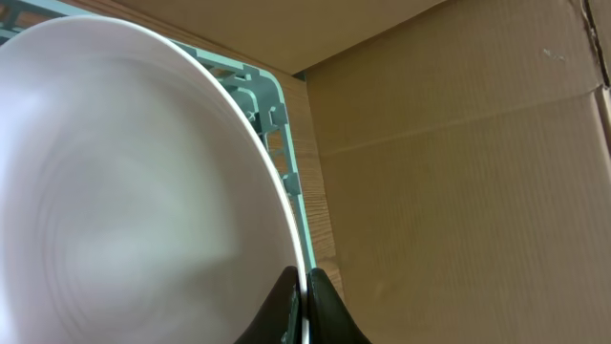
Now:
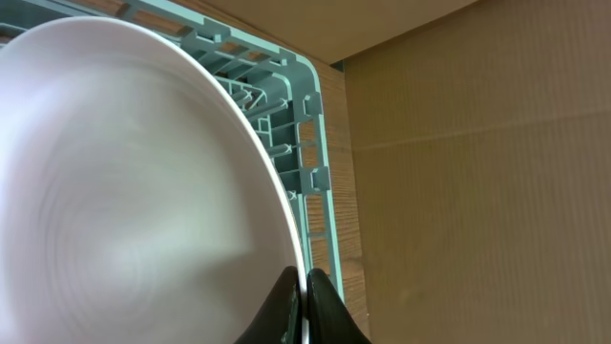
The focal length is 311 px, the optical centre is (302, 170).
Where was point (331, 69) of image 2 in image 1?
[294, 79]
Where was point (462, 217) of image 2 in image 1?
[424, 209]
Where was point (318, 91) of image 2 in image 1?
[282, 102]
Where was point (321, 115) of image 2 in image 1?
[287, 124]
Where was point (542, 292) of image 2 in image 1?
[497, 270]
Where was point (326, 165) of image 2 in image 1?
[296, 171]
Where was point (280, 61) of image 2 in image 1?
[244, 76]
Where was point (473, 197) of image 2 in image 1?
[431, 190]
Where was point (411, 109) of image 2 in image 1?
[371, 113]
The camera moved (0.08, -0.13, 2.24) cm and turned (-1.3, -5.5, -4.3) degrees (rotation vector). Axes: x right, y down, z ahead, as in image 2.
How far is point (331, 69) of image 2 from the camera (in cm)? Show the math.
Match in image 1: (294, 79)
Lens distortion: small
Corrected for the turn = (294, 79) rotated by (1.3, 5.5, 4.3) degrees = (331, 72)
Disparity in y = 72 - 69 = 3 px, too small to triangulate
Depth ~ 59.8 cm
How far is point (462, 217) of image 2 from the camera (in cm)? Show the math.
Match in image 1: (424, 209)
Lens distortion: small
Corrected for the turn = (424, 209) rotated by (1.3, 5.5, 4.3) degrees = (456, 214)
Disparity in x = 456 - 462 = -6 px, too small to triangulate
Depth ~ 48.5 cm
